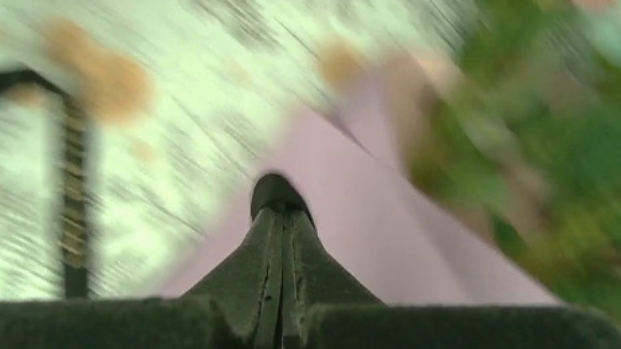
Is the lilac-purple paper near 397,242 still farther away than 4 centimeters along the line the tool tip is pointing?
Yes
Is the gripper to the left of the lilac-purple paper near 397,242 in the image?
Yes
